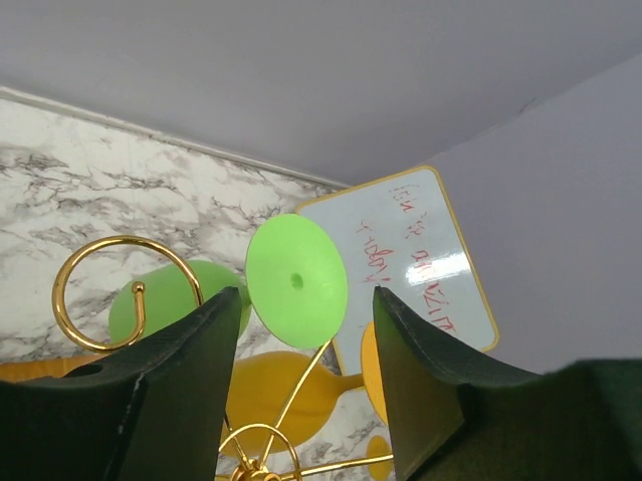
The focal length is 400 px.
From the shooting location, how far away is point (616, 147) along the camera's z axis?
0.684 metres

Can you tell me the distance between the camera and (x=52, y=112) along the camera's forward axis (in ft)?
1.619

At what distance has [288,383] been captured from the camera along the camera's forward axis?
28.7cm

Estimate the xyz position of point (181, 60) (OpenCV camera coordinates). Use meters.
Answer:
(-0.171, -0.220, 0.483)

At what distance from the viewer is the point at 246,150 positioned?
717mm

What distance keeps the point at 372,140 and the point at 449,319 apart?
370 mm

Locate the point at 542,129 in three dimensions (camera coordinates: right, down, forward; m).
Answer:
(0.435, -0.220, 0.768)

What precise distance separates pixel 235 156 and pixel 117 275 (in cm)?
30.8

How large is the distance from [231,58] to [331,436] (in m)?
0.587

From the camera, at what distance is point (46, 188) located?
0.458 m

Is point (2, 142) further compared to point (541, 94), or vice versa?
point (541, 94)

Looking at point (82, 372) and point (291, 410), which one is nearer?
point (82, 372)

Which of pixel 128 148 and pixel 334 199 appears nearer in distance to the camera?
pixel 128 148

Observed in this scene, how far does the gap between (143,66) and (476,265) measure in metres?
0.709

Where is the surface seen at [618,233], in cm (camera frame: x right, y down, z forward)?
(51.9, -1.2, 67.5)

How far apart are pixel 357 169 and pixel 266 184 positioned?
0.809 ft

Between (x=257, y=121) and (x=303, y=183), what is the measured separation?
0.703 ft

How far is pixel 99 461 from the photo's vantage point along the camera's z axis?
60mm

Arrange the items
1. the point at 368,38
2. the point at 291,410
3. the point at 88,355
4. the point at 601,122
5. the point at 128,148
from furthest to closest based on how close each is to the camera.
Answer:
the point at 601,122 > the point at 128,148 > the point at 368,38 > the point at 88,355 > the point at 291,410

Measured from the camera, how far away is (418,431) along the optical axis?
0.080 metres

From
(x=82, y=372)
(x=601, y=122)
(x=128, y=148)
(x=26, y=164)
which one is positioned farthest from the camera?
(x=601, y=122)

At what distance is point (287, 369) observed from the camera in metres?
0.298

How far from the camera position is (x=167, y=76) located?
50.5 cm
